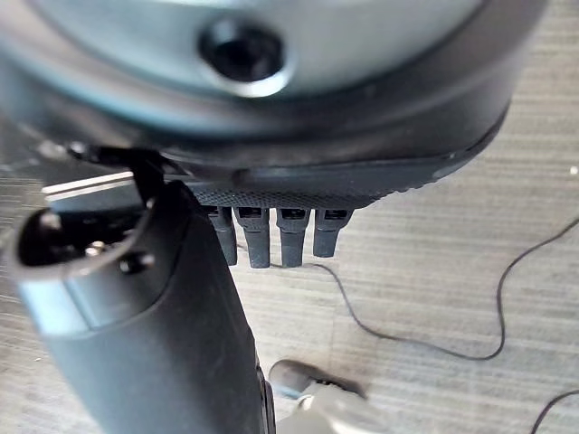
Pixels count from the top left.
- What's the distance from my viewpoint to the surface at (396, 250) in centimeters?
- About 59.4cm.
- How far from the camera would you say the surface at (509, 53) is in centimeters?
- About 4.9cm.
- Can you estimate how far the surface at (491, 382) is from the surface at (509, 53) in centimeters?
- About 70.2cm.
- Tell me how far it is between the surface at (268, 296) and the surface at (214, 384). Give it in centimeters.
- About 59.9cm.
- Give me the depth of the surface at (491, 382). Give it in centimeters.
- About 54.2cm.
